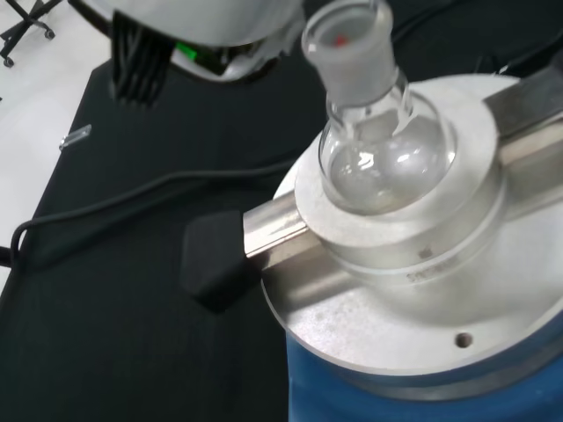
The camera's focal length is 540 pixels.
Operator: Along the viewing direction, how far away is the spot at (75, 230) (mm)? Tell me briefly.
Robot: 517 millimetres from the camera.
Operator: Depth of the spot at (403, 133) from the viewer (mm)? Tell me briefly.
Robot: Roughly 187 millimetres.
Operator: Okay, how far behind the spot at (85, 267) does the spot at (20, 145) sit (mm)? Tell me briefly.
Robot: The spot at (20, 145) is farther by 2149 millimetres.
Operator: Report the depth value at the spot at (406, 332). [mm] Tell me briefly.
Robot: 189 millimetres.
